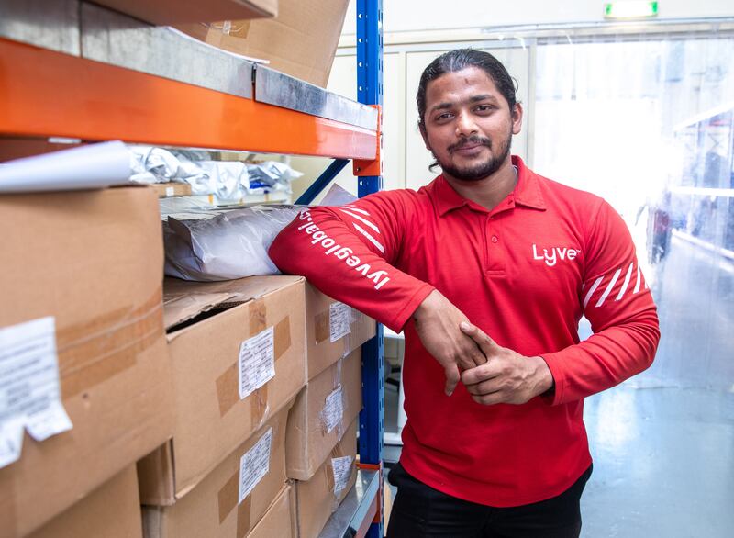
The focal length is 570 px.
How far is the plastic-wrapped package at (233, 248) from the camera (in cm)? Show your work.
Edge pixels: (163, 222), (303, 209)
True size ≈ 25.6 cm
Size in the image = √((303 - 163)² + (222 - 209)²) = 141 px
Distance from the camera = focal length · true size / size in the image = 570 · 25.6 / 141 = 103.5 cm
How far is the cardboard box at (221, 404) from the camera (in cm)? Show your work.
Edge pixels: (201, 283), (166, 506)
True size ≈ 30.5 cm
Size in the image = √((201 - 166)² + (506 - 283)²) = 226 px
Distance from the camera = focal length · true size / size in the image = 570 · 30.5 / 226 = 76.9 cm
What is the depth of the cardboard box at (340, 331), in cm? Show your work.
Edge pixels: (308, 283), (308, 379)
True size ≈ 19.2 cm
Size in the image = 379 - 283 = 96 px
Distance from the camera = focal length · true size / size in the image = 570 · 19.2 / 96 = 114.0 cm
